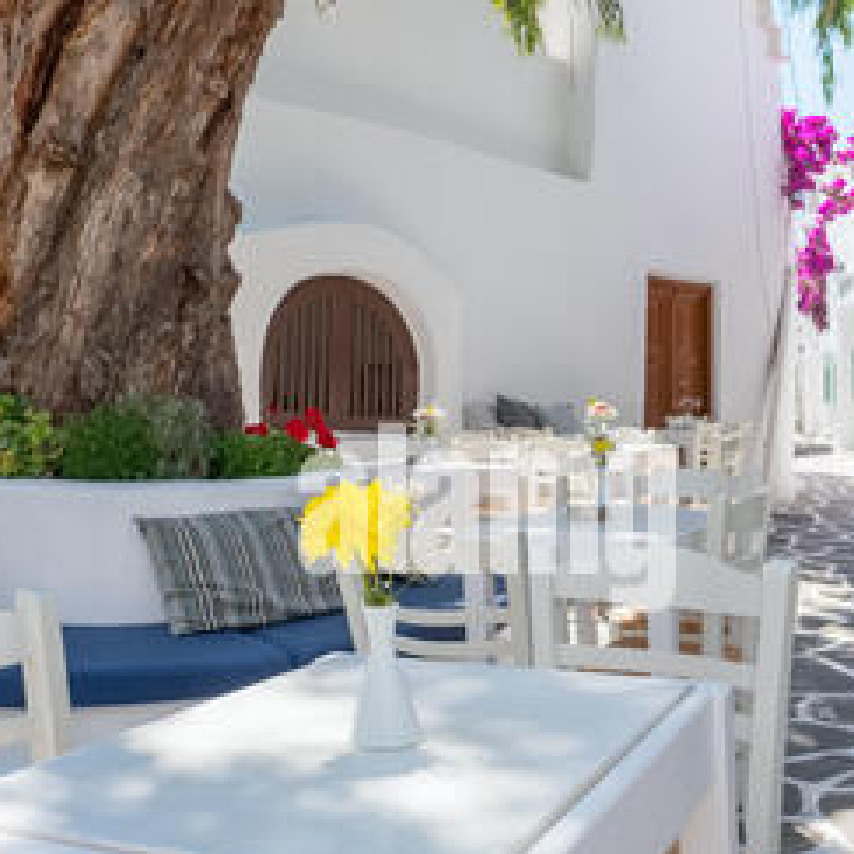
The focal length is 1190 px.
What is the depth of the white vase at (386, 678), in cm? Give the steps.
Edges: (387, 604), (386, 751)
True span ≈ 18.2 cm
Apparent span = sqrt((387 - 386)^2 + (751 - 604)^2) = 147 px
Depth = focal length * true span / apparent span = 1190 * 18.2 / 147 = 147.3 cm
